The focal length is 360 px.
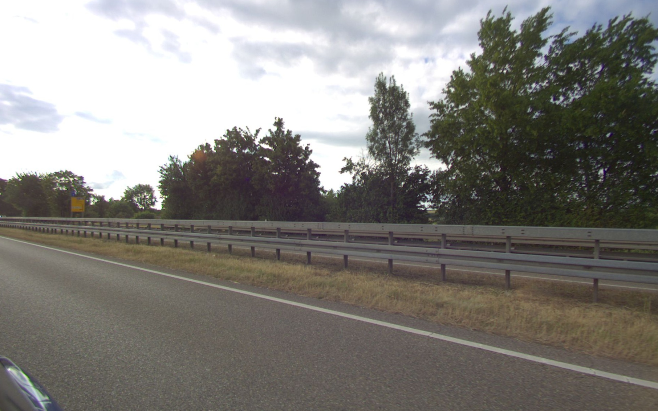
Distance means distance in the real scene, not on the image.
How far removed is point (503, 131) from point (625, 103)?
4.39 metres

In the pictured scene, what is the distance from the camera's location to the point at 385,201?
22.3m

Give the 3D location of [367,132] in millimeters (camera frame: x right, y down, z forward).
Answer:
(2430, -4504, 23219)

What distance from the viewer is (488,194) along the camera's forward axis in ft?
61.7

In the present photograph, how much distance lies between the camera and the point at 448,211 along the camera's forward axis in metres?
20.4

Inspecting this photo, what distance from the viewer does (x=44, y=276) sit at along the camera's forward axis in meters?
8.22

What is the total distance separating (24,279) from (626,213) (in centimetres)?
2050

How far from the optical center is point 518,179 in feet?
57.5

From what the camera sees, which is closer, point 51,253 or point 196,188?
point 51,253

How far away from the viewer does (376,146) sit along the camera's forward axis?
896 inches

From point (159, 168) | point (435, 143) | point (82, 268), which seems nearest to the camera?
point (82, 268)

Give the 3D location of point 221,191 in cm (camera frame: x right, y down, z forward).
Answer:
(-1071, -133, 3574)

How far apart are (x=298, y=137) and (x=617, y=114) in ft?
68.7

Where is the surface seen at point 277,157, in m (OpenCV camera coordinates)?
(-3.95, -3.58, 27.73)

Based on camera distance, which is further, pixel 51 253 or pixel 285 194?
pixel 285 194

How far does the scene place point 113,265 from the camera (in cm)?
998

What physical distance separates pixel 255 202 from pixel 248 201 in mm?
687

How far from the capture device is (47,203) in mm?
68617

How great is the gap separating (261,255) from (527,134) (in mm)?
13876

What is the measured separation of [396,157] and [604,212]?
10136mm

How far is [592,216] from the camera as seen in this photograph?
16.1 m

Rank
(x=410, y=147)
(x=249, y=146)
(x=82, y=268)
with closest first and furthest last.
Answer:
(x=82, y=268)
(x=410, y=147)
(x=249, y=146)
